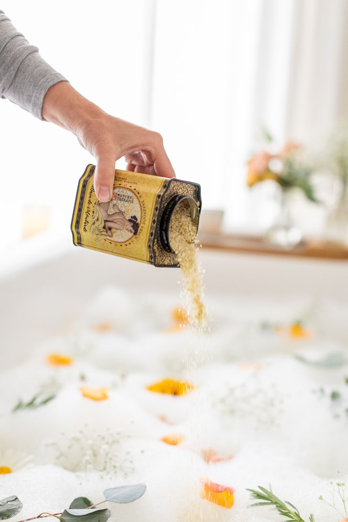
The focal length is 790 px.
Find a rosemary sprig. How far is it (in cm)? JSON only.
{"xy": [33, 402], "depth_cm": 104.4}
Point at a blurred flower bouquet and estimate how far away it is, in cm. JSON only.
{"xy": [287, 180], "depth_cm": 163.3}
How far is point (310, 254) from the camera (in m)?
1.54
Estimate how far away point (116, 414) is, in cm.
102.6
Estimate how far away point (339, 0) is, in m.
2.09
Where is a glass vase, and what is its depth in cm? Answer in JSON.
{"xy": [284, 224], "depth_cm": 164.9}
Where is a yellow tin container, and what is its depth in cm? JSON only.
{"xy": [132, 216], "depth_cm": 85.3}
